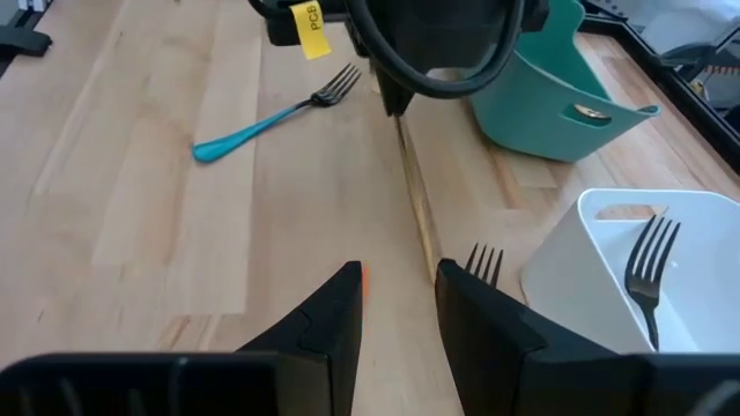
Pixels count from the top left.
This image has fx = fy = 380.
depth at the thin tan wooden-handled fork seen at [417, 198]:
0.308 m.
pixel [310, 74] z-depth:
0.375 m.
pixel [517, 383] depth from viewpoint:
0.062 m.
pixel [100, 66] range from camera:
0.324 m.
farther item, pixel [582, 34] vs pixel [666, 21]:
Pixel [666, 21].
depth to pixel [725, 295]:
0.258 m.
distance from camera to pixel [150, 60]:
0.341 m.
